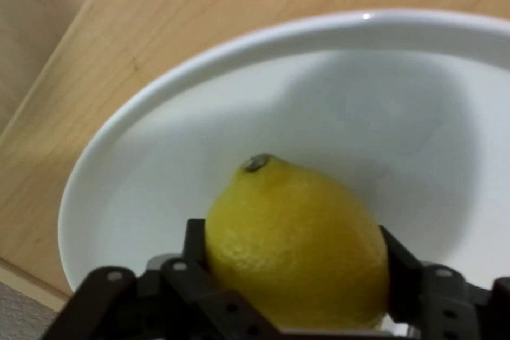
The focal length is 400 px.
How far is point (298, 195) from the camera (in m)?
0.137
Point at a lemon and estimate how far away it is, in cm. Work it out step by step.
Pixel: (298, 260)
Edges: (221, 192), (386, 310)
Size in pixels = √((386 − 221)² + (310 − 192)²) = 203 px
Real size ≈ 7.0 cm
Depth = focal length × real size / size in pixels = 400 × 7.0 / 203 = 13.8 cm
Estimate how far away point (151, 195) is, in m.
0.179
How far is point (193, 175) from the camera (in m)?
0.170
